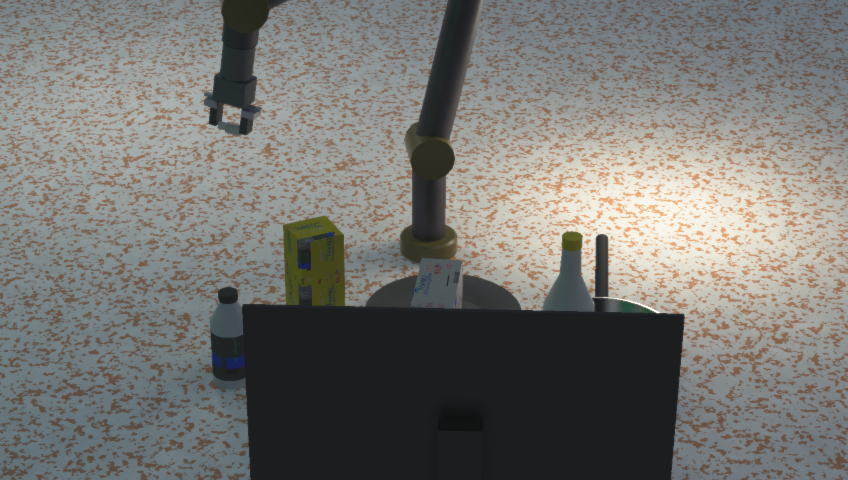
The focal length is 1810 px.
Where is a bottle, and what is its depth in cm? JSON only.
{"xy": [227, 341], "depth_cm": 277.1}
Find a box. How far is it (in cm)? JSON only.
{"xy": [314, 263], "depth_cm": 283.3}
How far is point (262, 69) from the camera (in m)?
3.927
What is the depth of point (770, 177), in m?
3.475
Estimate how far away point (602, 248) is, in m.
3.078
